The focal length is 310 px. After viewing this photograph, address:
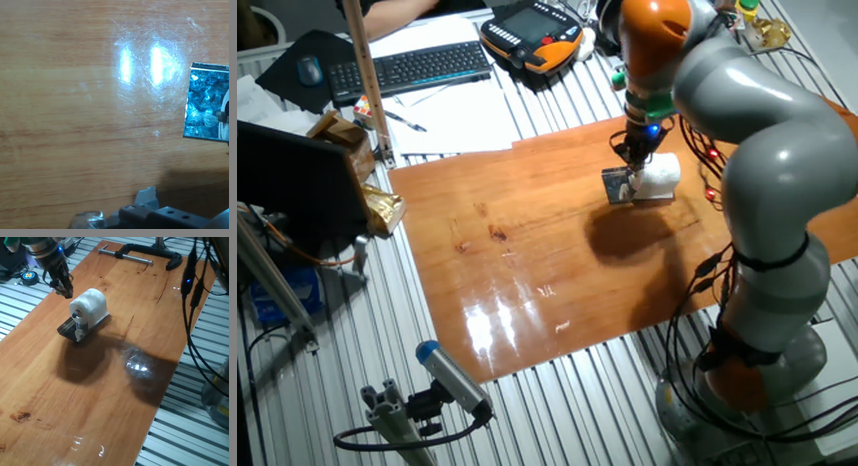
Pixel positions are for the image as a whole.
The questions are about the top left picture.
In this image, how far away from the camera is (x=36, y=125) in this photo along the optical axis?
44.7cm

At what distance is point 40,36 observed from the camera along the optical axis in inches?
17.49

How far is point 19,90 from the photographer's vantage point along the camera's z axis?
17.70 inches

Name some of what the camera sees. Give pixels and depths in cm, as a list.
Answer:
- flat metal shelf plate [207,103]: 40.6 cm

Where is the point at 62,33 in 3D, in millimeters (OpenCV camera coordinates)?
(-69, -110, 440)

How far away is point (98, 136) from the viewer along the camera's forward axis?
434 mm

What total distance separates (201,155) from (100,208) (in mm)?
159

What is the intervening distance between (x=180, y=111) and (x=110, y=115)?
0.096 metres

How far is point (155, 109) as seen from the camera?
1.384 feet

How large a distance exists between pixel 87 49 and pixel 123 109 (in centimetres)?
9.4

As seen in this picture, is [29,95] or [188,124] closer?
[188,124]

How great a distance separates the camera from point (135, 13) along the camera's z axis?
42.5cm

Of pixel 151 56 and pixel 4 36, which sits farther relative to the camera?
pixel 4 36

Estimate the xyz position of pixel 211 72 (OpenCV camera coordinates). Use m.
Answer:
(0.129, -0.057, 0.405)

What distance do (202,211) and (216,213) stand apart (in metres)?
0.019

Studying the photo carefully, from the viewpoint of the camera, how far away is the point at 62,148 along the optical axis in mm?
442

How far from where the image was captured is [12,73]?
45.1cm
